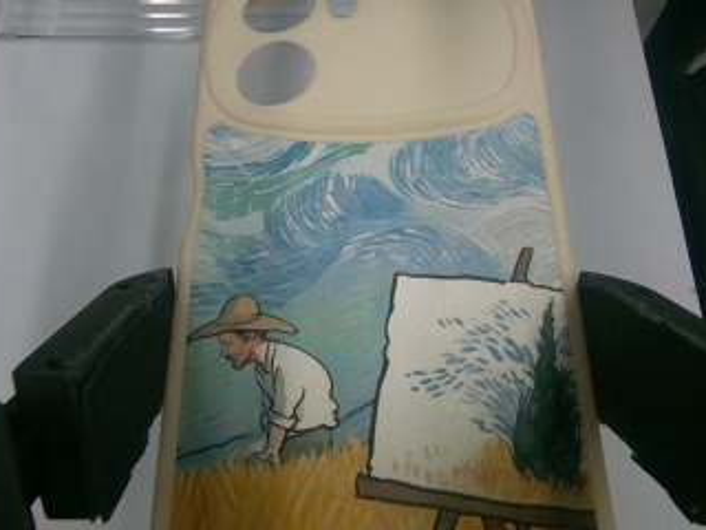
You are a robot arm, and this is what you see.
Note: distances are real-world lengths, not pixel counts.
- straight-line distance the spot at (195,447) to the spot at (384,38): 4 inches.
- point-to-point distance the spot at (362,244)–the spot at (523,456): 2 inches.
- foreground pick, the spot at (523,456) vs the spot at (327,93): The spot at (523,456).
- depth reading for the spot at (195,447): 3 inches.
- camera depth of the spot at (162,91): 10 inches.
